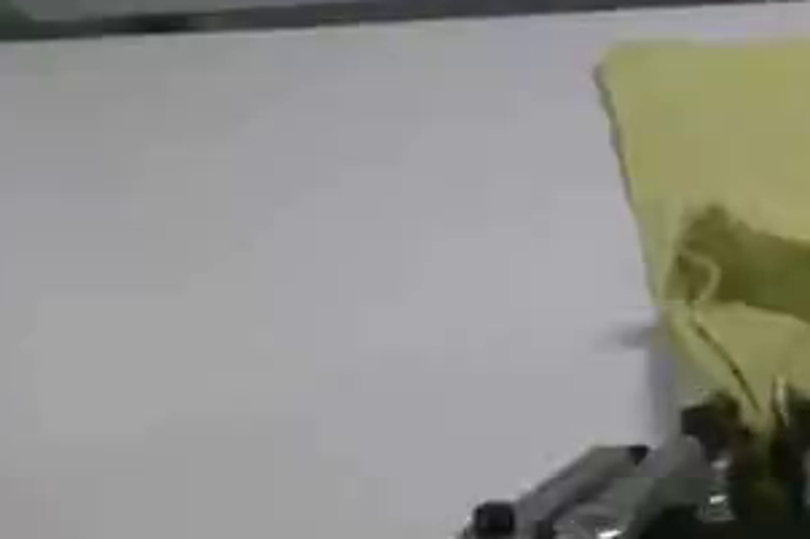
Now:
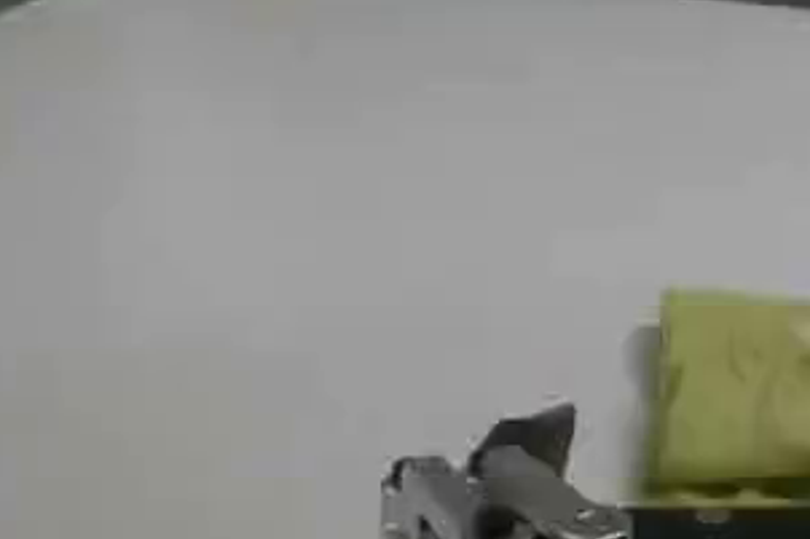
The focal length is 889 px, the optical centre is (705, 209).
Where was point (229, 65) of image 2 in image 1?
[13, 167]
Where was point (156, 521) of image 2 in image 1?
out of view
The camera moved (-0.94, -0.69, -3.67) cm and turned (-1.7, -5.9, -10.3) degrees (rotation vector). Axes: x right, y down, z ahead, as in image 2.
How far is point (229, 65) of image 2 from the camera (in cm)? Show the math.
Match in image 1: (13, 167)
Lens distortion: too large to triangulate
Depth by eye ≈ 43.5 cm
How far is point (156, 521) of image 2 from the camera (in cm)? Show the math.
Match in image 1: out of view, so can't triangulate
Depth by eye ≈ 20.8 cm
